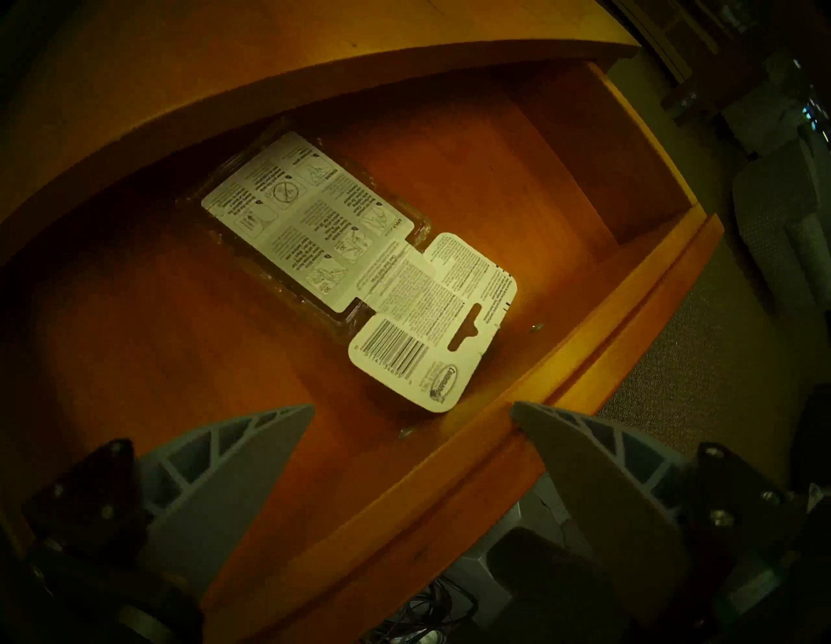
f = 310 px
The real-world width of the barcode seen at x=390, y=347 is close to 3 centimetres.
